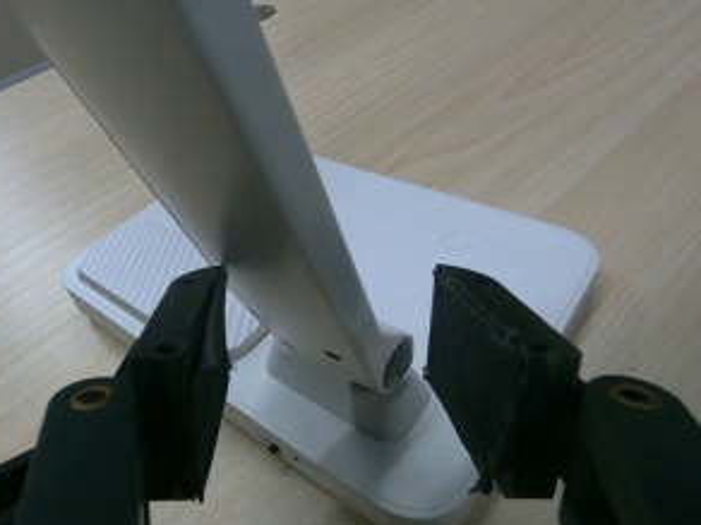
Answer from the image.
<question>Has the point at [447, 248] got more than 100 mm of space between it and the camera? Answer yes or no.</question>
<answer>Yes</answer>
<question>Which is closer: the point at [58, 180], the point at [584, 248]? Answer in a sentence.</question>
<answer>Pretty sure it's the point at [584, 248].</answer>
<question>distance the point at [447, 248] and the point at [195, 367]
Measure in millimeters. Tell me briefly.</question>
<answer>Estimated: 135 mm.</answer>
<question>Looking at this photo, what's the depth of the point at [42, 118]? Measure in millimeters. Tell me briefly.</question>
<answer>346 mm or so.</answer>
<question>How far is the point at [42, 118] away from the point at [58, 180]? Measure in millimeters. Answer in a sentence.</question>
<answer>That's roughly 98 mm.</answer>
<question>What's the range from the camera to the point at [195, 367]? Measure in millimeters. Tell me briefly.</question>
<answer>Estimated at 71 mm.</answer>
